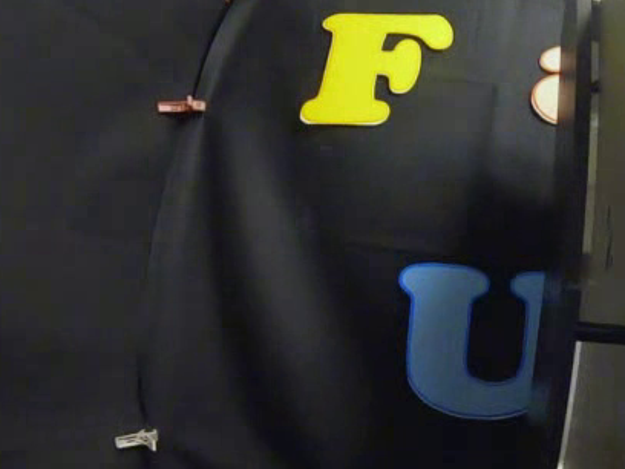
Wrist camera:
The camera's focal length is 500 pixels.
Estimate depth: the spot at pixel [435, 428]. I need it in mm.
About 864 millimeters
I'd like the distance from the camera to the spot at pixel [153, 253]. I need it in mm.
About 958 millimeters
What depth would a depth sensor at the camera report for the spot at pixel [293, 219] (mm)?
About 992 millimeters
Based on this photo, what's the distance between the spot at pixel [380, 144] and the spot at pixel [153, 253] (mm)?
About 517 millimeters
Depth estimate for the spot at pixel [357, 383], please. I need it in mm.
About 907 millimeters
At what distance from the camera does the spot at pixel [380, 144] appear (mm)?
About 988 millimeters
